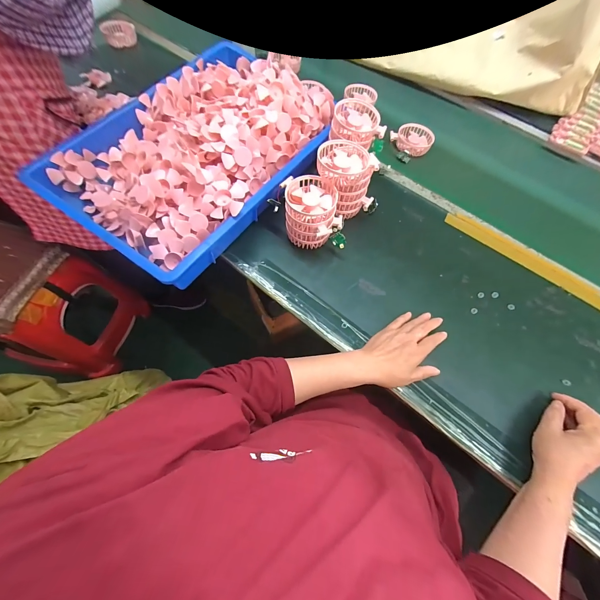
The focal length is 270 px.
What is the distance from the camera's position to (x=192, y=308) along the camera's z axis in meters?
1.191

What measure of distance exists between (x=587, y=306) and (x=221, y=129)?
2.491ft

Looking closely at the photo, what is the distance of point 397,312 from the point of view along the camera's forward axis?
0.477 m

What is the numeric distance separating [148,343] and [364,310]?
3.191 feet

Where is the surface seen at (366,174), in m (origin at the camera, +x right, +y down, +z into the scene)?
(0.118, -0.221, 0.468)

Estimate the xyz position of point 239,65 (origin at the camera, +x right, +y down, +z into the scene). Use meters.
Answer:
(-0.148, -0.570, 0.644)

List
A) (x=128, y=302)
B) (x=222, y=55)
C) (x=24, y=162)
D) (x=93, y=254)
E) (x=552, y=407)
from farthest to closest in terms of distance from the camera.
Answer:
(x=128, y=302) > (x=93, y=254) > (x=222, y=55) > (x=24, y=162) > (x=552, y=407)

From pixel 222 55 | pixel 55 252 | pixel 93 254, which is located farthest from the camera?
pixel 93 254

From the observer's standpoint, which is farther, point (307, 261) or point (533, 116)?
point (533, 116)

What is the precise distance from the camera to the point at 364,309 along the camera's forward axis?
1.584ft

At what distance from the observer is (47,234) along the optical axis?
0.686 meters

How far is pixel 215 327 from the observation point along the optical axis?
124.7 cm

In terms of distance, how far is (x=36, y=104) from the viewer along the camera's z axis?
0.491 m

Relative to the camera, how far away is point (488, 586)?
30.5 centimetres

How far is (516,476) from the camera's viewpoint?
380 mm

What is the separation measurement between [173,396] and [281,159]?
1.557 ft

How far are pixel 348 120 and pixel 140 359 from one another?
111.0cm

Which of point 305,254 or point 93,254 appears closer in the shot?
point 305,254

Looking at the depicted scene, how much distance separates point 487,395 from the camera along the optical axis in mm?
430

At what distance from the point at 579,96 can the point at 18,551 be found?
50.97 inches

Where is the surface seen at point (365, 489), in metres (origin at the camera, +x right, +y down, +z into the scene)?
(0.057, 0.164, 0.231)

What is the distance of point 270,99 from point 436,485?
2.430 feet
